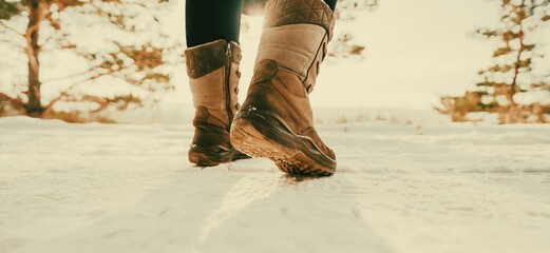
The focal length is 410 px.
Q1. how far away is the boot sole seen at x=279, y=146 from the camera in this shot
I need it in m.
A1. 0.710 metres.

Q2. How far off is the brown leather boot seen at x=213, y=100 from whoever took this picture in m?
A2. 1.041 metres.

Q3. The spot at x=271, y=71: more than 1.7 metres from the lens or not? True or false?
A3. False.

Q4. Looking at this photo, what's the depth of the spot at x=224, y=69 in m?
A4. 1.029 metres.

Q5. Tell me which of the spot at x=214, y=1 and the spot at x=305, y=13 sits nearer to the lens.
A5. The spot at x=305, y=13.

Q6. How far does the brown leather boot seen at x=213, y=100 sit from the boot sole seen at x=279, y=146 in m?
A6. 0.382 metres.

